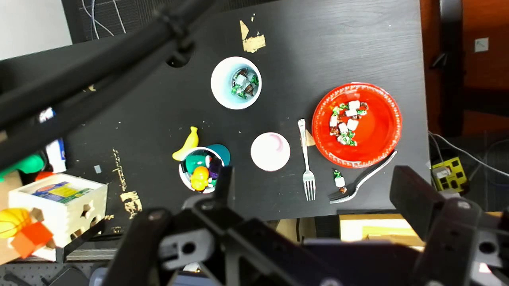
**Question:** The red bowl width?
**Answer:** 0.179 m

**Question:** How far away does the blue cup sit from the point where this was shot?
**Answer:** 0.586 m

